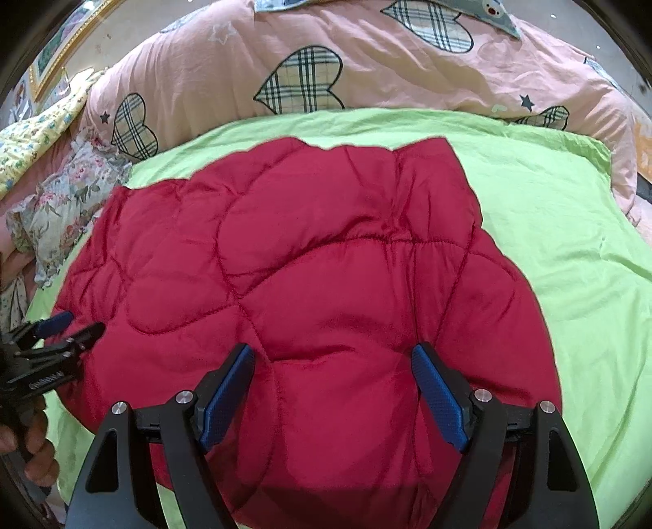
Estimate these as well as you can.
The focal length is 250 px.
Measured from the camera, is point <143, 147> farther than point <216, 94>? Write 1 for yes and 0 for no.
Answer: 1
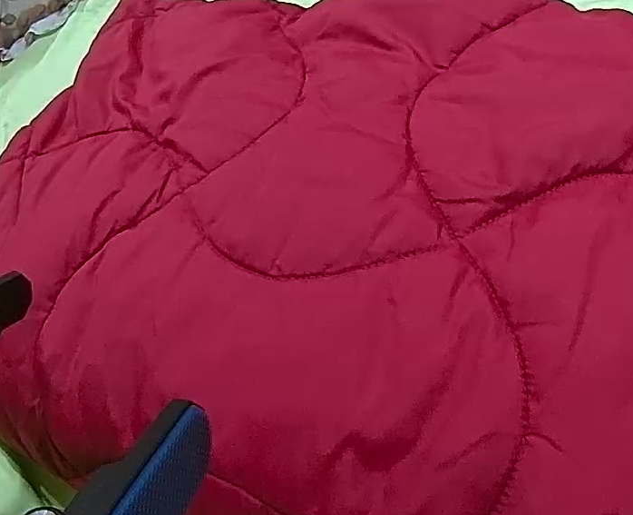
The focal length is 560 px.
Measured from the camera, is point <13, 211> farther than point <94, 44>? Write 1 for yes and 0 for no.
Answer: 0
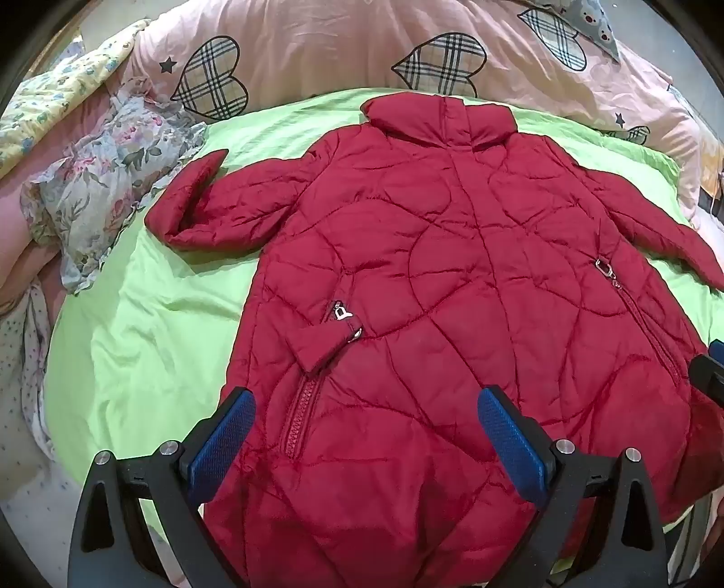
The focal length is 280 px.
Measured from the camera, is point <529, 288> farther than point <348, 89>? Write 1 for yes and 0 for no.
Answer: 0
